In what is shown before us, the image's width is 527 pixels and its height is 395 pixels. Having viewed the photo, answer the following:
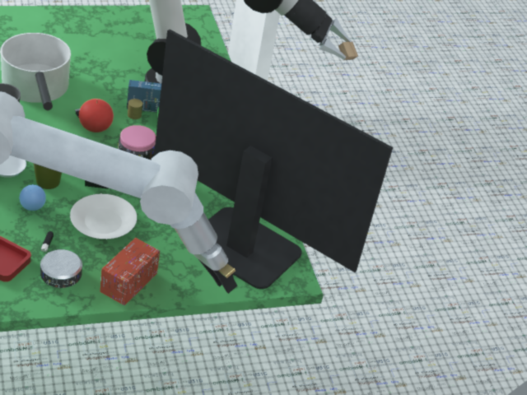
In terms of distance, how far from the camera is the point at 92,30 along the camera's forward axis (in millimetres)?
2909

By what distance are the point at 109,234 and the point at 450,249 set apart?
1.780 m

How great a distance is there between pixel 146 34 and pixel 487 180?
1.715 meters

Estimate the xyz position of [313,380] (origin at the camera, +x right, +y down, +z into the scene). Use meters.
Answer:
(0.151, 0.557, 3.234)

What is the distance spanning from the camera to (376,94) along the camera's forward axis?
14.567 ft

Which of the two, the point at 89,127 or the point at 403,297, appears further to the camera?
the point at 403,297

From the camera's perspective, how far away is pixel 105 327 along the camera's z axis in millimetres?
3269

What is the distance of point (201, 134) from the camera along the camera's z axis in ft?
7.385

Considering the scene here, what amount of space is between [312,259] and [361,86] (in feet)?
3.612

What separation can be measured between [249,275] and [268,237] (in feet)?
0.435

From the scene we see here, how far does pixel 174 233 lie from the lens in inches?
92.84

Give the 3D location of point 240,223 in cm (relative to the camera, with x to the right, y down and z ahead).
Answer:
(-4.8, 5.5, 227.5)

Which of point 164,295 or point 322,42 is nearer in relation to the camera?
point 164,295

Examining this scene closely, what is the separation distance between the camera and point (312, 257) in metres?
3.639

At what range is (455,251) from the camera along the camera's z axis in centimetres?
377.5

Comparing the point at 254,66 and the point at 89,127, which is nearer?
the point at 89,127

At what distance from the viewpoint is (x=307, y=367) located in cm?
327.0
